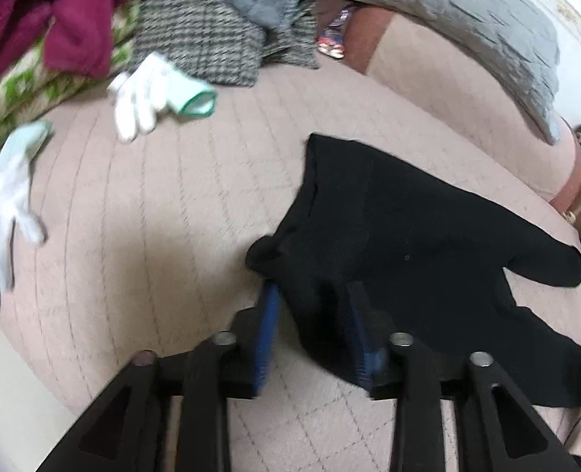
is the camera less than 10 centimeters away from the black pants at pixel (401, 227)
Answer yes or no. no
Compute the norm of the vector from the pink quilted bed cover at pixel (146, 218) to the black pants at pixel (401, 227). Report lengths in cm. 22.1 centimeters
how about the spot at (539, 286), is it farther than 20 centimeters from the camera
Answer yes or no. yes
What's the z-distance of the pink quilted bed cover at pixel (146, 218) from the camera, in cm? 18.5 centimeters
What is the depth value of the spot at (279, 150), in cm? 27.3 centimeters
